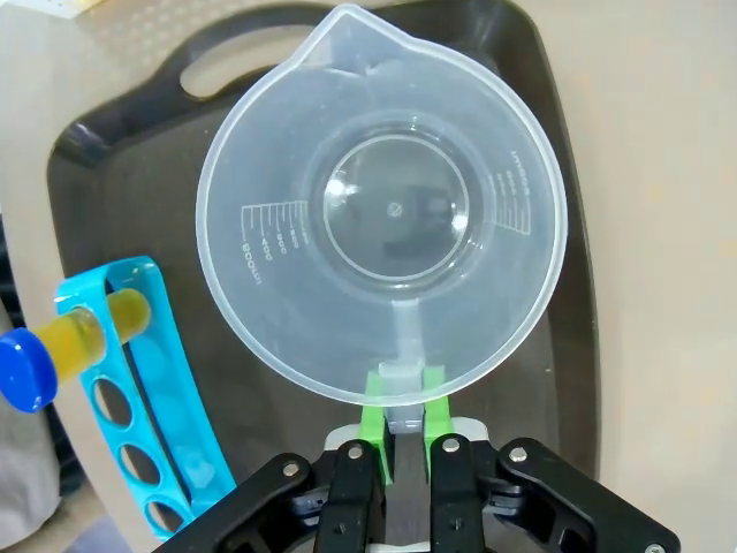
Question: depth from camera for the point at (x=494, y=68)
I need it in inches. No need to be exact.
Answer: 8 inches

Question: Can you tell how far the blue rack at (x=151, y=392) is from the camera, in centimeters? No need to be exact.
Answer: 21 centimeters

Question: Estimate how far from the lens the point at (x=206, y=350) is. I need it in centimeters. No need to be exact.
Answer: 23 centimeters

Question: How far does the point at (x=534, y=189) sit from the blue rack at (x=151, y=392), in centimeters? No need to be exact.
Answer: 22 centimeters

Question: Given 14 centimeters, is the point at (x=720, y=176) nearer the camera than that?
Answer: no

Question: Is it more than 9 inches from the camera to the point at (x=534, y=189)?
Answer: no

